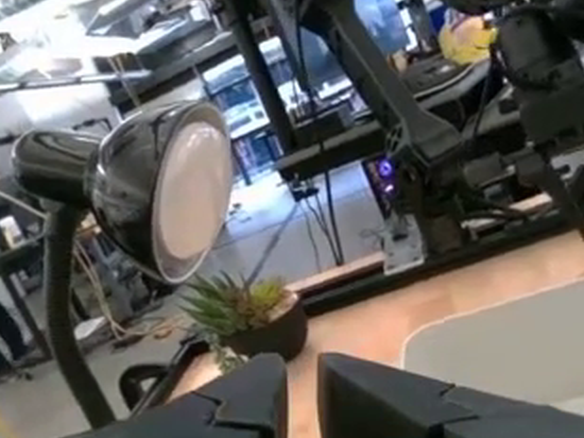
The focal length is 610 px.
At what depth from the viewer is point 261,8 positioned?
1.400m

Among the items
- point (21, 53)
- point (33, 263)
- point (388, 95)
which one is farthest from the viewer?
point (21, 53)

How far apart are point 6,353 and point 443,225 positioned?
13.922 feet

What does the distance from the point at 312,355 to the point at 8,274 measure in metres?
3.984

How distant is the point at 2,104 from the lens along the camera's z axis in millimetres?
4862

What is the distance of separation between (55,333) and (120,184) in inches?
5.44

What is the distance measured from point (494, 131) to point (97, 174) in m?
0.929

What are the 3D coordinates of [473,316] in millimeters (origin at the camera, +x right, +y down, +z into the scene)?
(120, 66, 417)

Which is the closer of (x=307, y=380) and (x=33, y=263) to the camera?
(x=307, y=380)

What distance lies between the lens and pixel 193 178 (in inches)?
16.24

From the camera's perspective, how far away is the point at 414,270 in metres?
0.756

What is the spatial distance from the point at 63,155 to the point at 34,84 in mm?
4976

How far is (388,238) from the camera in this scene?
0.872 m

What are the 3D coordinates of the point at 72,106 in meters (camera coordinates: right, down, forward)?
(-1.803, -0.919, 4.950)

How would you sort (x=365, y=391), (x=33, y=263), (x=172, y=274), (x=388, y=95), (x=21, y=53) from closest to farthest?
(x=365, y=391) → (x=172, y=274) → (x=388, y=95) → (x=33, y=263) → (x=21, y=53)

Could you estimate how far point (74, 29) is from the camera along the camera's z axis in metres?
4.912

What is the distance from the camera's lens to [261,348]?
666 millimetres

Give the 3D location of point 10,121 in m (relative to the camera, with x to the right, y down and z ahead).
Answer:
(-2.307, -0.797, 4.880)

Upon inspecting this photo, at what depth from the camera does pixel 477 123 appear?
1227mm

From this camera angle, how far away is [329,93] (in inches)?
53.74

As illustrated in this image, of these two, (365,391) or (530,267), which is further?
(530,267)

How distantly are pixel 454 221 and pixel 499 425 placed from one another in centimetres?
71.4

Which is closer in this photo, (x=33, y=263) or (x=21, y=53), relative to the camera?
(x=33, y=263)
